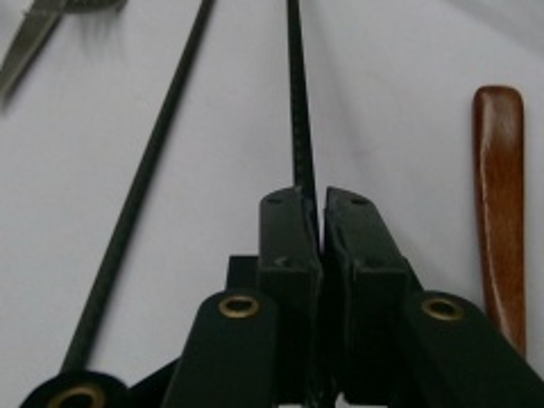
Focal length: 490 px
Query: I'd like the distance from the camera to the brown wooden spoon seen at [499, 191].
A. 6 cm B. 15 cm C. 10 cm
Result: B
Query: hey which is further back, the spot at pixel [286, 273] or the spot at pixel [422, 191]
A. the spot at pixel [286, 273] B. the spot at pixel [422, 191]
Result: B
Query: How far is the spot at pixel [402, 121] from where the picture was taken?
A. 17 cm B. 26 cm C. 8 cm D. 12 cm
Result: A
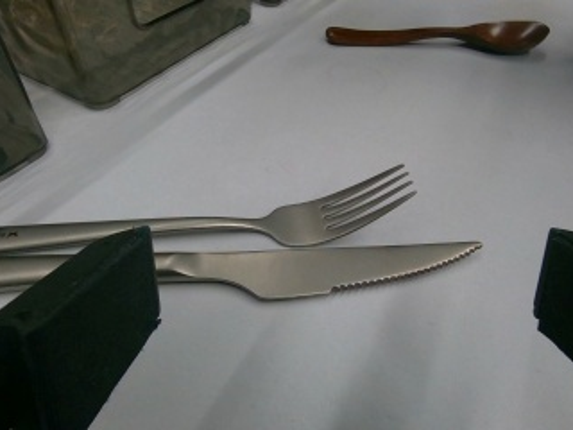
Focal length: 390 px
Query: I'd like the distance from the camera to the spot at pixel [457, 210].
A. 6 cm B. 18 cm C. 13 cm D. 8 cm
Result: B
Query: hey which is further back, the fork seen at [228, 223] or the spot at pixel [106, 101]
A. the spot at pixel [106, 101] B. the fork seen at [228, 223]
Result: A
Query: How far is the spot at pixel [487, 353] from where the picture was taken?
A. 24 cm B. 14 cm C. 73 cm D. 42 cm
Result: B
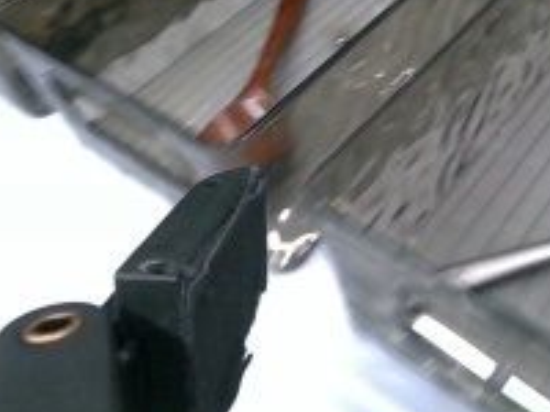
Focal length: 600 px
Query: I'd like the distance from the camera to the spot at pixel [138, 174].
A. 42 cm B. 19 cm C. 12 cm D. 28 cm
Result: D
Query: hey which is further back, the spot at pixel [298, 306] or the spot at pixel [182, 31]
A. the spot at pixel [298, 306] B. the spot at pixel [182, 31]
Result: B
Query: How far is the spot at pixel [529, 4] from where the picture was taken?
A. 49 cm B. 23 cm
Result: B
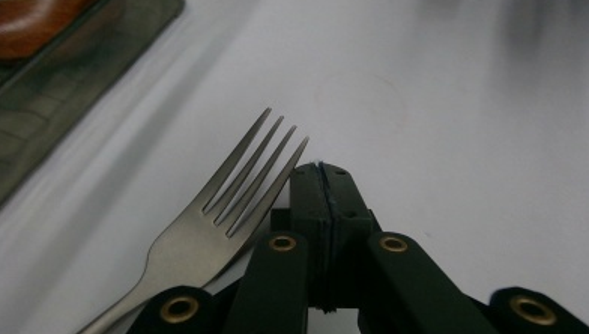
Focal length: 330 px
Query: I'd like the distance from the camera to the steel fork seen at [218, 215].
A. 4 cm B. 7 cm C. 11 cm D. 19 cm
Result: C
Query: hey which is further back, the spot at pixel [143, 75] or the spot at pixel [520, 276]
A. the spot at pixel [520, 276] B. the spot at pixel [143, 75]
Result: B
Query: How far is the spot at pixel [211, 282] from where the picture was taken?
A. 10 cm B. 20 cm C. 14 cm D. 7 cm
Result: A
